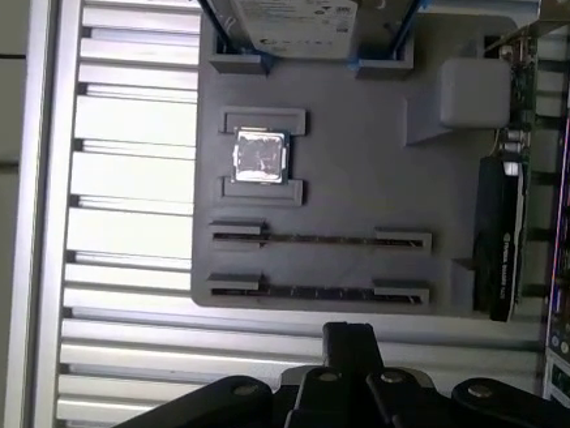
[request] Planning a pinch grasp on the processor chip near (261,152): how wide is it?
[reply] Approximately 3.5cm
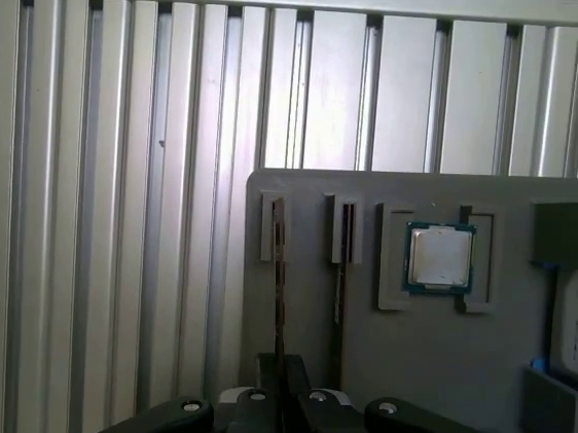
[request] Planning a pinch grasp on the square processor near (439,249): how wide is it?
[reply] Approximately 3.5cm
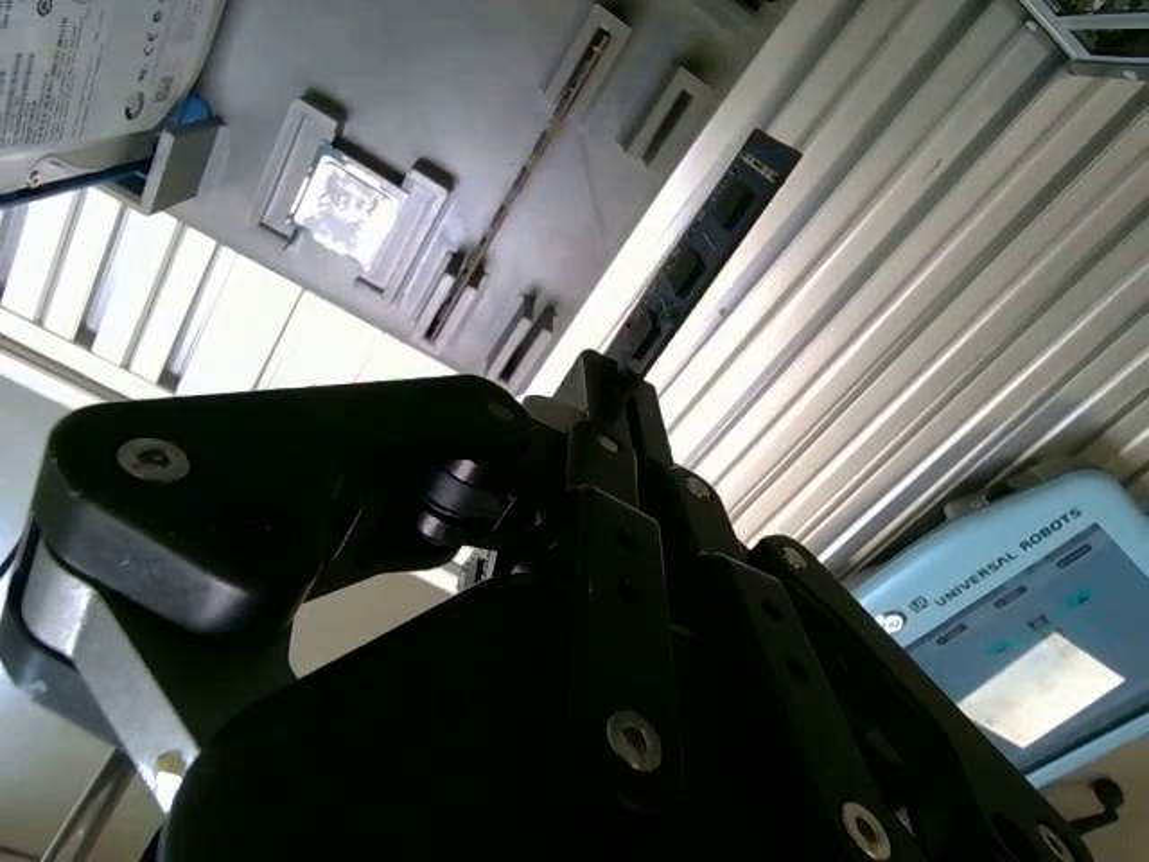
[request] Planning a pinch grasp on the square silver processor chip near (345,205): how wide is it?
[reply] Approximately 3.7cm
